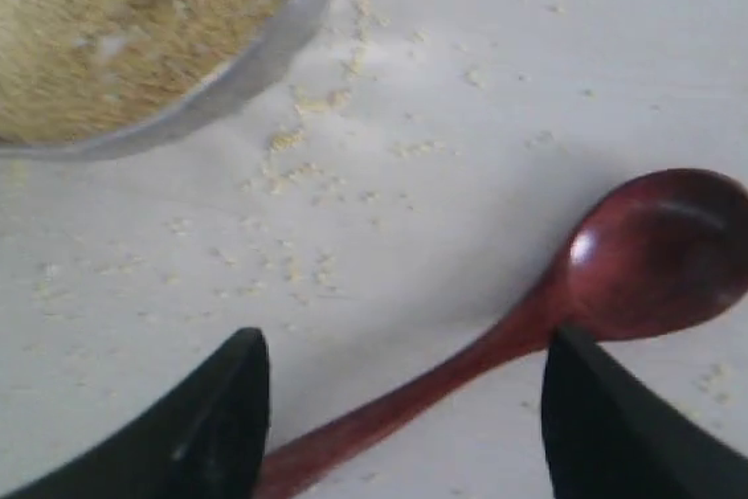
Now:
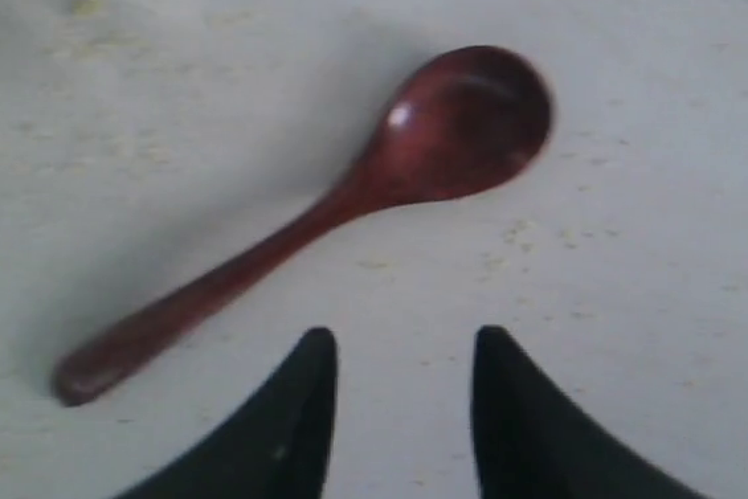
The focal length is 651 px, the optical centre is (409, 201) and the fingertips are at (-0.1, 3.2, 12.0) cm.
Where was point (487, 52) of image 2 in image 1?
[691, 176]
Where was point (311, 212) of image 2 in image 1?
[476, 346]
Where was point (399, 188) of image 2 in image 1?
[575, 324]
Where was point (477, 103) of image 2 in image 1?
[674, 233]
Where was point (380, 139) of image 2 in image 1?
[558, 269]
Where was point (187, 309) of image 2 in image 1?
[335, 444]
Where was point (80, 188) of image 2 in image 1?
[254, 312]
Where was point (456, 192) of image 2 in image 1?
[641, 331]
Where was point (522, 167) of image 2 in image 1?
[726, 306]
